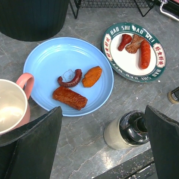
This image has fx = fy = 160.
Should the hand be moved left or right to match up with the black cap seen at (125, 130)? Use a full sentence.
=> Horizontally, the black cap seen at (125, 130) is offset from the gripper to the right.
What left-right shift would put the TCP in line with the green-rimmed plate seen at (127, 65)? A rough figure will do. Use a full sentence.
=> Compared with the fingertips, the green-rimmed plate seen at (127, 65) sits off to the side by 65 millimetres right.
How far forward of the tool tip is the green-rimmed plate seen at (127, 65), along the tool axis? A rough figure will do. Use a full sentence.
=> In the pointing direction, the distance still to close between the jaws and the green-rimmed plate seen at (127, 65) is 258 millimetres.
